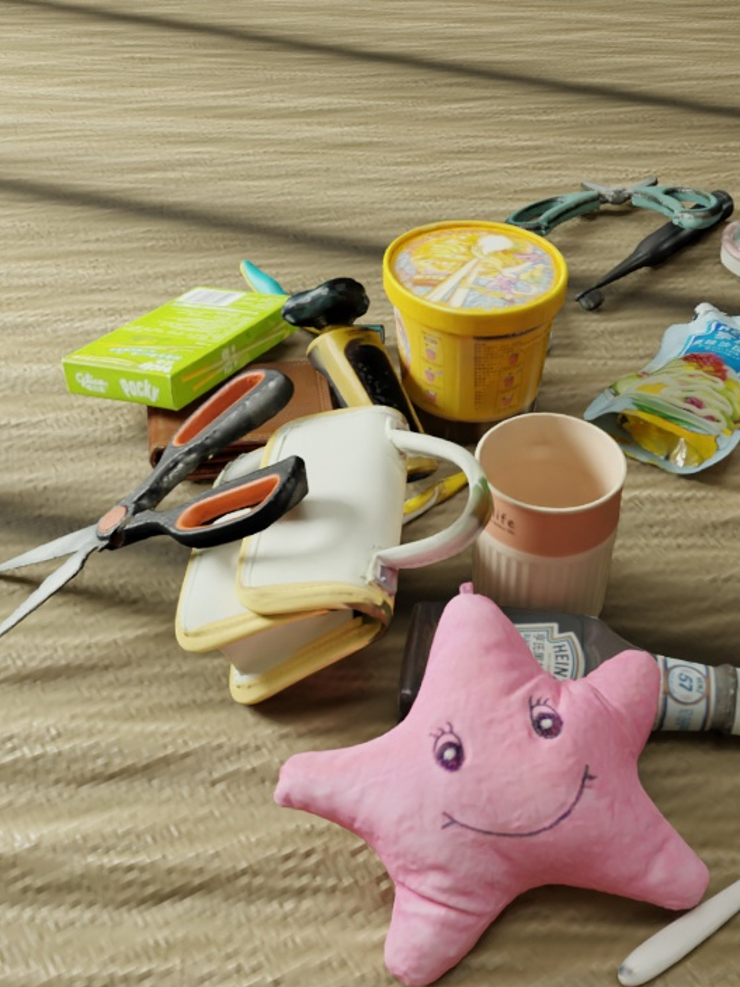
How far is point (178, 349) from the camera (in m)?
0.86
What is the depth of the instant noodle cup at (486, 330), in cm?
85.9
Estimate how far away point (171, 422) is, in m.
0.83
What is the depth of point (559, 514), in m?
0.70
